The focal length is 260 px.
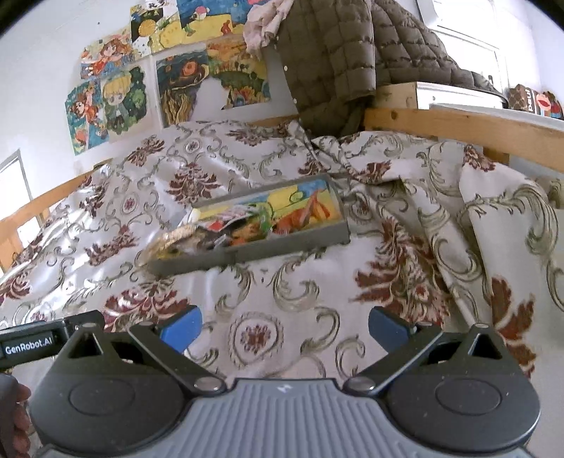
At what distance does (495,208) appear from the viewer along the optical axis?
216 millimetres

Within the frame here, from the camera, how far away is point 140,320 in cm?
32.8

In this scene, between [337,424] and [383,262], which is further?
[383,262]

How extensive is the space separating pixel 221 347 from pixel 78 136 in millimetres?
1443

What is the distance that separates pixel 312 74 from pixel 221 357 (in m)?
0.88

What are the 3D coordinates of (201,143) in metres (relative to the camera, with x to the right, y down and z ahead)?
(-0.273, -0.334, 0.785)

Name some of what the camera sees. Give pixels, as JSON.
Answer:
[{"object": "snacks", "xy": [240, 229]}]

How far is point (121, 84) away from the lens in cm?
92.9

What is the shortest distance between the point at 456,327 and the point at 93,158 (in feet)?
5.09

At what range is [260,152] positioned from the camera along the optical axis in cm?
74.8

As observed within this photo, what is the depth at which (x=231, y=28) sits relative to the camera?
2.991 feet

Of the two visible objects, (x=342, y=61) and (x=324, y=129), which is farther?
(x=324, y=129)

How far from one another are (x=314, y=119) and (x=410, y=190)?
652 mm

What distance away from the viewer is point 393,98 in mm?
576

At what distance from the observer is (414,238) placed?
1.018 ft

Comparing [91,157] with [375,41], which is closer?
[375,41]

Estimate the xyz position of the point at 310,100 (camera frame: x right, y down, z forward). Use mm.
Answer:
(92, -523, 841)

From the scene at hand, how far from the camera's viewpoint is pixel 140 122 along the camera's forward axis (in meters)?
1.04
